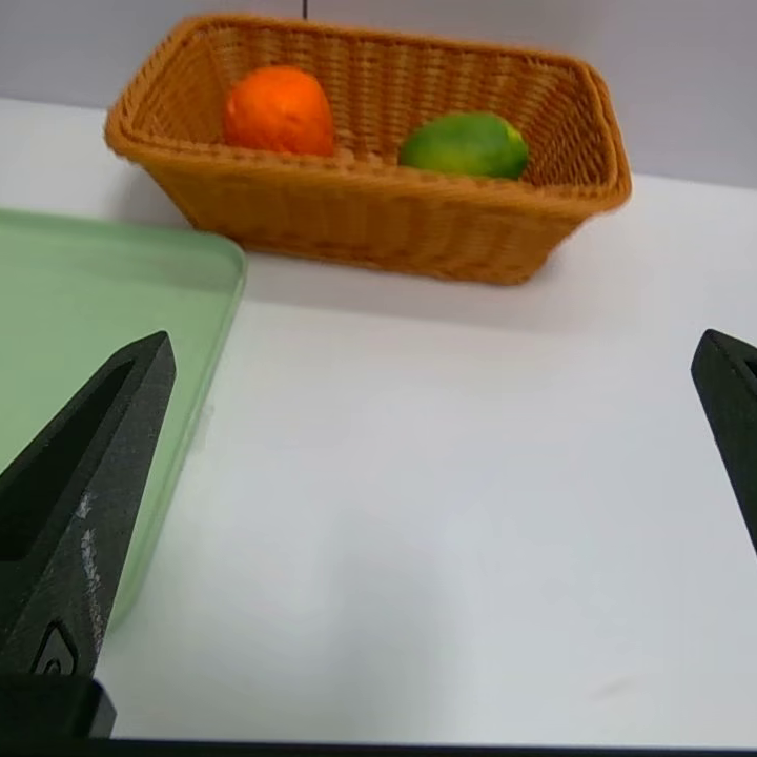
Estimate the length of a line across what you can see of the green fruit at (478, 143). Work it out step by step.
True span ≈ 7.4 cm
Edge pixels: (407, 139), (527, 147)
Span in pixels = √((527 − 407)² + (147 − 139)²) = 120 px
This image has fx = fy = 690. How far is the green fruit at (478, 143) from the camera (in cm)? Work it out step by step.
Distance = focal length × true span ÷ span in pixels = 690 × 7.4 ÷ 120 = 42.5 cm
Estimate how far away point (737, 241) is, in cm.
51.2
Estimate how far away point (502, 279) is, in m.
0.434
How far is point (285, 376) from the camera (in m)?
0.379
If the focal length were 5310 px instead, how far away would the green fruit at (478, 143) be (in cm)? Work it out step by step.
Distance = focal length × true span ÷ span in pixels = 5310 × 7.4 ÷ 120 = 327.4 cm
